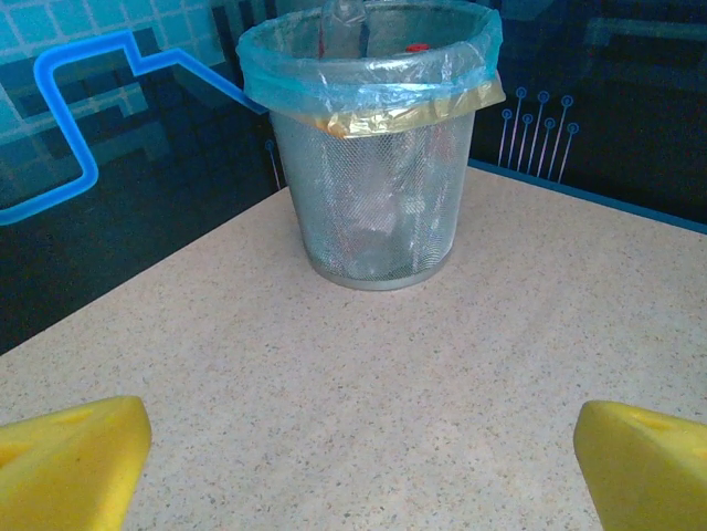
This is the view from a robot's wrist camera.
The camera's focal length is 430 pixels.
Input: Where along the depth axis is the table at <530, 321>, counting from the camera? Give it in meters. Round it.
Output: Its depth is about 0.49 meters.
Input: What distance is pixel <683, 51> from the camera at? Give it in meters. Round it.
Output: It's about 0.53 meters away.
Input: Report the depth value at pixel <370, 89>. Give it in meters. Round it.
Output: It's about 0.37 meters away.
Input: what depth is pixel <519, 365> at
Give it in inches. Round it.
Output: Approximately 18 inches.
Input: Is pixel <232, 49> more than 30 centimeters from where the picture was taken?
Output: Yes
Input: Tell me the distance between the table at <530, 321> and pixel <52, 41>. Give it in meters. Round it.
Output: Roughly 0.60 meters in a straight line.
